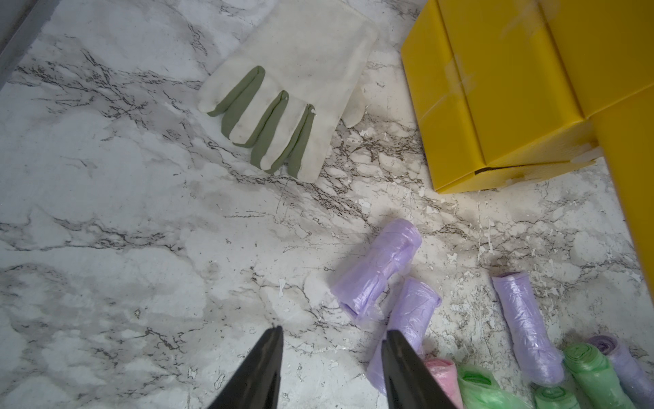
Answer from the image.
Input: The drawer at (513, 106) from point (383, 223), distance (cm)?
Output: 15.1 cm
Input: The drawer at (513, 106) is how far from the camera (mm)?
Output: 189 mm
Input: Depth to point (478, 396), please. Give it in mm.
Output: 212 mm
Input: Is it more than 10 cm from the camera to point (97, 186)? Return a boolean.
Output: true
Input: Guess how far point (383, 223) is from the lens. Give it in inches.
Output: 10.3 in
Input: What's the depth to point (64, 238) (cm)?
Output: 18.8 cm
